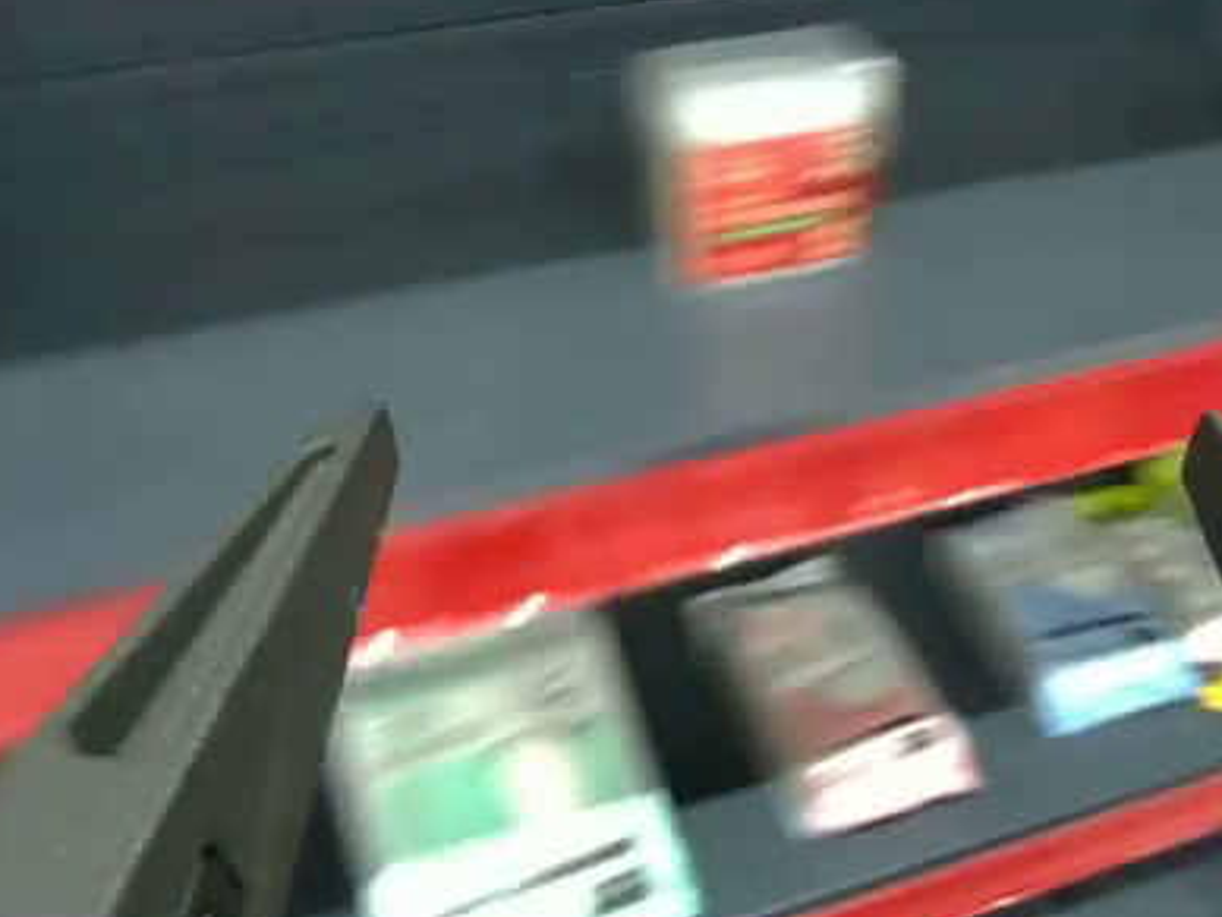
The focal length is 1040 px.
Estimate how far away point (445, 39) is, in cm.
56.6
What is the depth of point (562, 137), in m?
0.594
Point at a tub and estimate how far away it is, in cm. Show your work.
Location: (766, 152)
Opposite edges: (758, 37), (791, 271)
Size in the image = sqrt((791 - 758)^2 + (271 - 37)^2) = 236 px
Real size ≈ 9.8 cm
Distance from the camera = focal length * real size / size in the image = 1040 * 9.8 / 236 = 43.2 cm
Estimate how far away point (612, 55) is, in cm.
59.5
